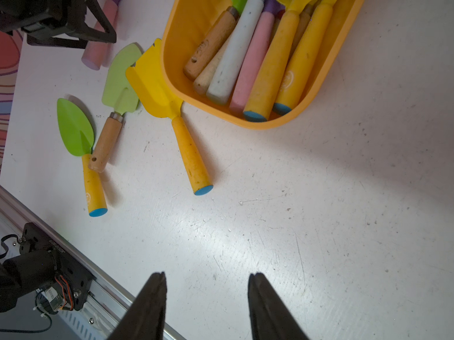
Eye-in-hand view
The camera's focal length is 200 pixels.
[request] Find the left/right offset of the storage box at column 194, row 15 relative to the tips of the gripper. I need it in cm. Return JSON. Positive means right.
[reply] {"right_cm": -2.2}
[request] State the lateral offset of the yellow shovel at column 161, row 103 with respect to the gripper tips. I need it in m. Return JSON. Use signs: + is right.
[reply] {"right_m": -0.075}
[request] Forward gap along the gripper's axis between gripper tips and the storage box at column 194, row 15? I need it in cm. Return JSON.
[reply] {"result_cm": 22.2}
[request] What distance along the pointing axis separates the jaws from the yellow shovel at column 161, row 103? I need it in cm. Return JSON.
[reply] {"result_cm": 23.6}
